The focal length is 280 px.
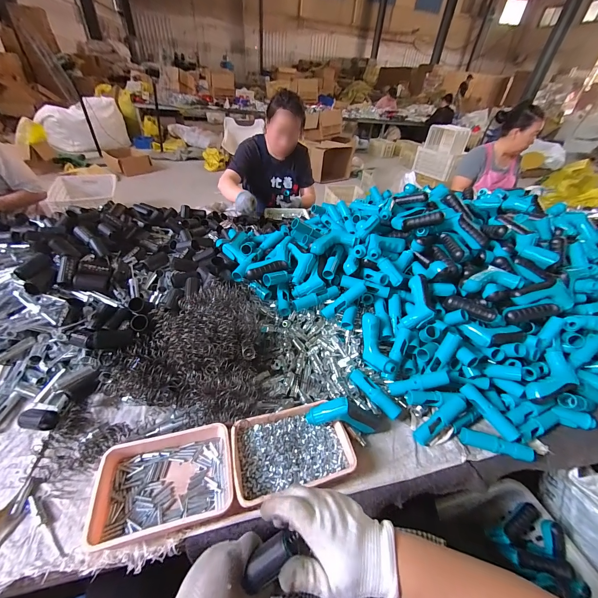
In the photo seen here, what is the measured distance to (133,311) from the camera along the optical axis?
23.56 inches

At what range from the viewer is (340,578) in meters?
0.276

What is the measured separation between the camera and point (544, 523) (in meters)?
0.678

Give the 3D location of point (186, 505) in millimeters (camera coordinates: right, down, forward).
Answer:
(-176, 324, 436)

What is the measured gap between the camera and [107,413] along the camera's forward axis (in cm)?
55.4

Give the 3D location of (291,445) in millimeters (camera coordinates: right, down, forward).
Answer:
(-14, 268, 507)

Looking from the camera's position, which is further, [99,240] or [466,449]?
[99,240]

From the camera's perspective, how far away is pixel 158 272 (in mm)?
759

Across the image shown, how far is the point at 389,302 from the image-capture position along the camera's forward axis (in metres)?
0.704

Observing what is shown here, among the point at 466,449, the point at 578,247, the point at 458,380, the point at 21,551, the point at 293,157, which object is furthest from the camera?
the point at 293,157

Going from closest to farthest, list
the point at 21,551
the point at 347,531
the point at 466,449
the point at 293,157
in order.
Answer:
the point at 347,531 → the point at 21,551 → the point at 466,449 → the point at 293,157

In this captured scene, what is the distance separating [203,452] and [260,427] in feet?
0.353

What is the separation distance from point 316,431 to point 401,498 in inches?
7.23

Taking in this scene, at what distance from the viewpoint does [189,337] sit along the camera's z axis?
50.7 centimetres

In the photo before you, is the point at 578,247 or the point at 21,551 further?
the point at 578,247

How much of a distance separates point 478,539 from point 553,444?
1.404 feet

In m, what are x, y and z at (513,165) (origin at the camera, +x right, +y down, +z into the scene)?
(1.521, -0.948, 1.969)

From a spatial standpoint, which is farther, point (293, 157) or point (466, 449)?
point (293, 157)

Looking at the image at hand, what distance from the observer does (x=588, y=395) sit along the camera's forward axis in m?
0.616

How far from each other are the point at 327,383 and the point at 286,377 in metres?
0.093

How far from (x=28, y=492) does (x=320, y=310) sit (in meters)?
0.608

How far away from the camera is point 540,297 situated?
0.654 m

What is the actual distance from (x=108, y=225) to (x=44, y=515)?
27.39 inches
